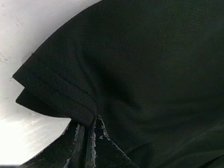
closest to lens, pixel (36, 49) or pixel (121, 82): Pixel (36, 49).
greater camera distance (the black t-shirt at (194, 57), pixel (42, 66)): The black t-shirt at (194, 57).
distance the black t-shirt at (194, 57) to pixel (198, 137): 65 millimetres.
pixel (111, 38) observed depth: 136 millimetres.
